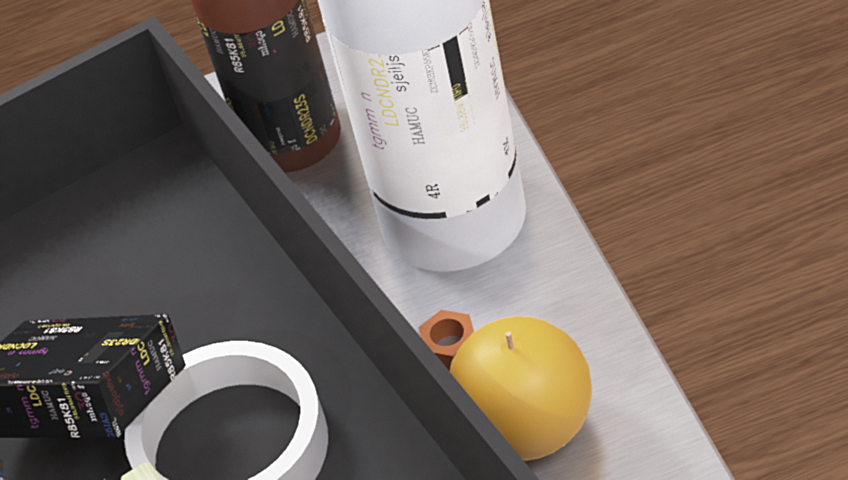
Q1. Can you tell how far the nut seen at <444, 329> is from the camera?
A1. 88.9cm

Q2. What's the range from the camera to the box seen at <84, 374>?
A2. 82.1cm

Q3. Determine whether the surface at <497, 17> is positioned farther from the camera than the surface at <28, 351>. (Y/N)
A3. Y

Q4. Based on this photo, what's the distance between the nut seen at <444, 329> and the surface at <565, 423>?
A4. 10.5cm

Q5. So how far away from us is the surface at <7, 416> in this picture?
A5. 84.3cm

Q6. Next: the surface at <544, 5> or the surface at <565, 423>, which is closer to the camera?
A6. the surface at <565, 423>

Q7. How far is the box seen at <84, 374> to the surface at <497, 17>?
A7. 159.4cm

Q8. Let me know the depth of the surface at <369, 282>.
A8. 82.4cm

